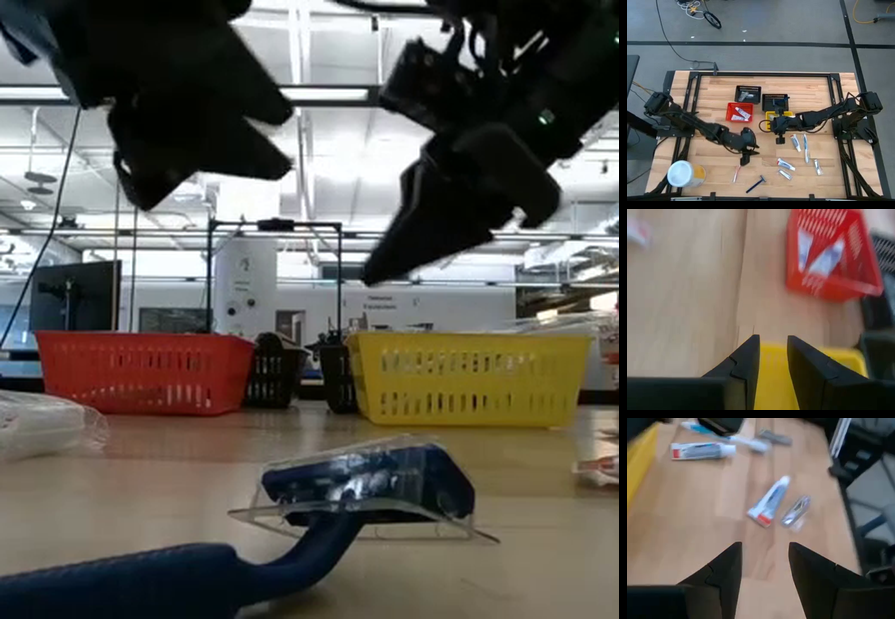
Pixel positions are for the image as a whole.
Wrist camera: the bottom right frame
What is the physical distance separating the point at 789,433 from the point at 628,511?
1.231 ft

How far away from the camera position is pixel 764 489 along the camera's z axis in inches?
12.16

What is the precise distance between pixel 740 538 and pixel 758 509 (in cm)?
5.4

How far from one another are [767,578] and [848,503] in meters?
0.245

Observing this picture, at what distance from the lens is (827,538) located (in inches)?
11.92

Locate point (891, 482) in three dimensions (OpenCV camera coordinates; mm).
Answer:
(1250, -339, 1799)

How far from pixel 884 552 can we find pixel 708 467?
0.334 metres

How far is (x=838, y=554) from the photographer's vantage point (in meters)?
0.294

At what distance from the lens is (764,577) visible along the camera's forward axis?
0.230m

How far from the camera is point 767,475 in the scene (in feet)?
1.076

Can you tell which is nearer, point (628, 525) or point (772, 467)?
point (628, 525)

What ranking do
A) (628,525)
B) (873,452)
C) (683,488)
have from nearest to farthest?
(628,525) < (683,488) < (873,452)

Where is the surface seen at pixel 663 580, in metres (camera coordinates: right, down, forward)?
(-0.105, 0.066, 0.186)

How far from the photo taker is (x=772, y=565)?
24.3 cm

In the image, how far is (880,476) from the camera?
1790 millimetres

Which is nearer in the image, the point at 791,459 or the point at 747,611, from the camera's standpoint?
the point at 747,611

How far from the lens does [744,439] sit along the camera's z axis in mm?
351

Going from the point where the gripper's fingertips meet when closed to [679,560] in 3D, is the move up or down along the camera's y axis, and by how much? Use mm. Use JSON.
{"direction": "down", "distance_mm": 28}

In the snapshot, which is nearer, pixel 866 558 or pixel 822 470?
pixel 866 558

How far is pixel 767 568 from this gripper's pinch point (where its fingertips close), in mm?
136

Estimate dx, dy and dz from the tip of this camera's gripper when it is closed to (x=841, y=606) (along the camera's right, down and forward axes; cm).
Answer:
(2.1, 0.7, -5.3)

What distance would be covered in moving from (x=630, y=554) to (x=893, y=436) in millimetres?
682

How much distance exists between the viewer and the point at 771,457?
359mm

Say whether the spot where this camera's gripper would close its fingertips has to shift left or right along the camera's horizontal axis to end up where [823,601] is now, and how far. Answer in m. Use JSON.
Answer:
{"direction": "right", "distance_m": 0.019}

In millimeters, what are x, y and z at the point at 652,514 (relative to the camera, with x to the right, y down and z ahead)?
(-136, -5, 217)

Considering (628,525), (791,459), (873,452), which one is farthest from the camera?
(873,452)

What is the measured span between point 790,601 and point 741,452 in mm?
261
